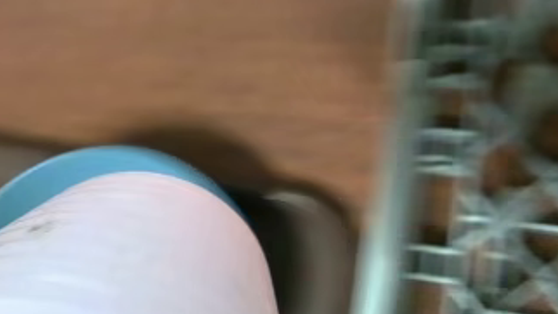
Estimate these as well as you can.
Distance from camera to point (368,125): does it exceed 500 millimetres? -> no
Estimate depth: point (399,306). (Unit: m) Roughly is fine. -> 0.29 metres
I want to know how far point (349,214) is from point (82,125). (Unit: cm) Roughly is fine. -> 19 centimetres
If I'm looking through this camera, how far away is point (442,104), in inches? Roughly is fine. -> 13 inches
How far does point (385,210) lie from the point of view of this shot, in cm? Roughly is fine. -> 28 centimetres
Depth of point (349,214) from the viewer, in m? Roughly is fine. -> 0.33 metres
